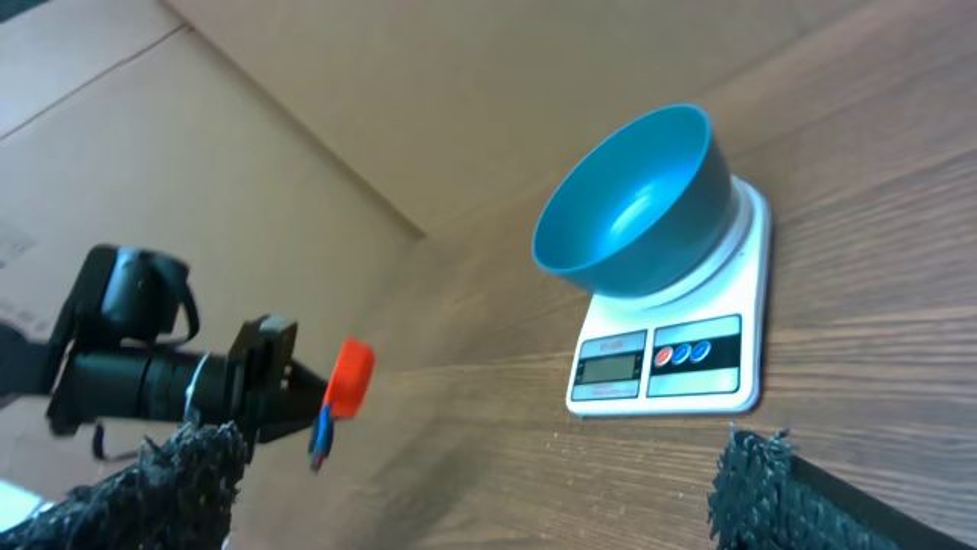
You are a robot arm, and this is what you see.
Does the orange scoop seen at <354, 361> have to shift right to be in line with the gripper, which stays put?
yes

In terms of the image's left and right, which way does the orange scoop seen at <354, 361> go to reach the bowl seen at <638, 211>?
right

Across the image, toward the orange scoop seen at <354, 361>, which way does the scale seen at <669, 344> need to go? Left or right?
left

As seen in the frame, should the bowl seen at <638, 211> be carried up or down to reach the scale seen at <669, 344>?
down

With the bowl seen at <638, 211> as the fixed target, is the orange scoop seen at <354, 361> moved down or up in the image?
up

